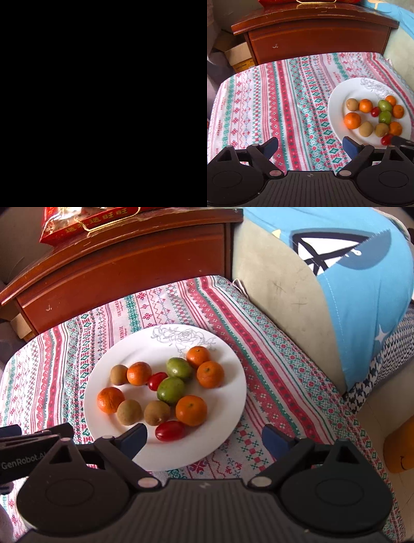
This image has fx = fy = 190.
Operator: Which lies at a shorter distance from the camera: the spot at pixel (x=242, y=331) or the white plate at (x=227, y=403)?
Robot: white plate at (x=227, y=403)
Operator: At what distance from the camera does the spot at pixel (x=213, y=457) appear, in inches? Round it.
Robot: 7
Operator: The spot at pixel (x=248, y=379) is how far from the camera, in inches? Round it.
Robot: 9
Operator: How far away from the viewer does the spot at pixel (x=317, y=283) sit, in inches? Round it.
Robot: 7
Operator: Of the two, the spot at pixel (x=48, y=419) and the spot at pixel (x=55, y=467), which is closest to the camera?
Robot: spot at pixel (x=55, y=467)
